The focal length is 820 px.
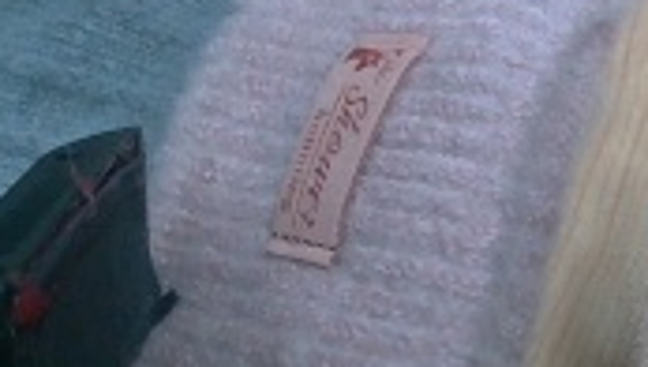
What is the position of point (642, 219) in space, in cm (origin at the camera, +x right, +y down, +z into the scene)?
(4.9, 0.5, 12.5)

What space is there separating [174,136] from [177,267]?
29mm

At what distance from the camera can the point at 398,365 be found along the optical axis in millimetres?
103

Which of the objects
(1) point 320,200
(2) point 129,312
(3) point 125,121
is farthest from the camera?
(3) point 125,121

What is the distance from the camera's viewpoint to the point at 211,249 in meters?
0.11

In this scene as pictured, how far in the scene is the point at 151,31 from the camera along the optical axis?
15.3 centimetres

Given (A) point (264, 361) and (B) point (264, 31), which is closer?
(A) point (264, 361)

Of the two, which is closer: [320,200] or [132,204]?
[132,204]

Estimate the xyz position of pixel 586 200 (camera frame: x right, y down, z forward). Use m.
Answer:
(0.042, 0.003, 0.128)

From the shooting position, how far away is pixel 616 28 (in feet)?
0.46

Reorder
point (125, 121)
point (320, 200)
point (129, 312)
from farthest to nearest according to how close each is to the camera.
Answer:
point (125, 121)
point (320, 200)
point (129, 312)

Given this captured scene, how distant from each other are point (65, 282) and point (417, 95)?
6.3 cm

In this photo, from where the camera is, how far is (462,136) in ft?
0.38

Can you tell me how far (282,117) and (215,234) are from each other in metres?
0.02

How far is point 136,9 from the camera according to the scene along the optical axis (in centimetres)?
15.6

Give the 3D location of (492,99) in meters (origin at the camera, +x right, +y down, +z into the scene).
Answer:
(0.024, -0.012, 0.117)

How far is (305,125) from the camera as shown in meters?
0.12

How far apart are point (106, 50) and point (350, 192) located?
0.207ft

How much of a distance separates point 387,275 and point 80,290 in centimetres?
4.4

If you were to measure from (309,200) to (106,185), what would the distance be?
3.7 cm

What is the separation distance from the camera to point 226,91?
0.427ft

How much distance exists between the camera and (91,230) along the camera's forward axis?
8.0 centimetres

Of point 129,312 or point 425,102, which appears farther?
point 425,102
